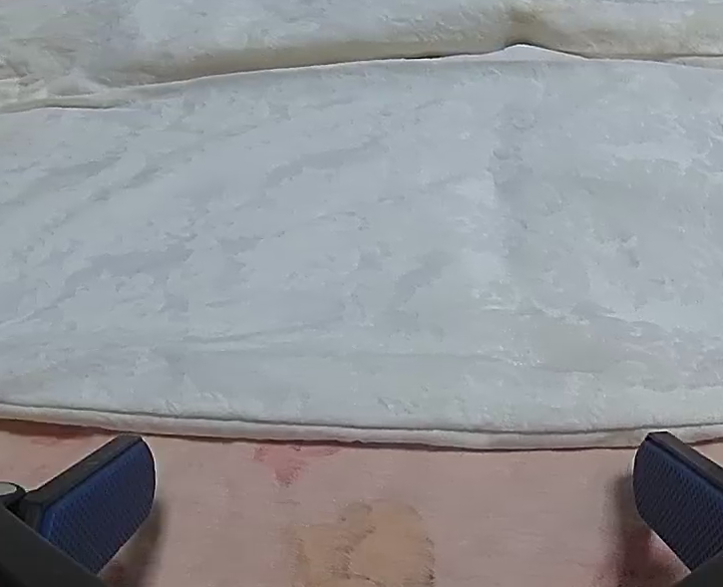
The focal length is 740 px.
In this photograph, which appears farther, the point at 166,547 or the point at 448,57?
the point at 448,57

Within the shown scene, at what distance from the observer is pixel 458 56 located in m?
0.34

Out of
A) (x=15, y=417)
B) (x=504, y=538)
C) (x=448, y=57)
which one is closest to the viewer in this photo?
(x=504, y=538)

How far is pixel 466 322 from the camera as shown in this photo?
22.8 centimetres

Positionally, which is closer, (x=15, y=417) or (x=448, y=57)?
(x=15, y=417)

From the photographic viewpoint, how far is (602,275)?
0.23 m

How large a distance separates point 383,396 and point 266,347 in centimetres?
4.3

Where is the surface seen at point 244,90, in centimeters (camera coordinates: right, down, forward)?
(-5.6, -9.7, 34.8)

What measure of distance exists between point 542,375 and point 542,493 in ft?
0.12

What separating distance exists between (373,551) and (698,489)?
0.297 feet

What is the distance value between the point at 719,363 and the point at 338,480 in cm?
11.2

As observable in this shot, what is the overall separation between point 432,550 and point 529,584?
25mm

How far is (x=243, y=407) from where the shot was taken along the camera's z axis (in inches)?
8.31

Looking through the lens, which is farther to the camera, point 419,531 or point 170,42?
point 170,42

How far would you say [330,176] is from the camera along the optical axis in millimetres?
291

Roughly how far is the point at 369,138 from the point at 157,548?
18.7 centimetres

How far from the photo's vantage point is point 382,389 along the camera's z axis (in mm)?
211

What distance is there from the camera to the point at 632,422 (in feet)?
0.62

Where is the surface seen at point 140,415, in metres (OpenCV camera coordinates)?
(-0.066, 0.036, 0.215)

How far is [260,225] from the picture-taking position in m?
0.28

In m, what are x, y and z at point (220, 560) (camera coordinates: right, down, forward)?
(-0.037, 0.069, 0.183)

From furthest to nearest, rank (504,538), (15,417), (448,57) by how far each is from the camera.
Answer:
(448,57) → (15,417) → (504,538)

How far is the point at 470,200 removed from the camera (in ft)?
0.89
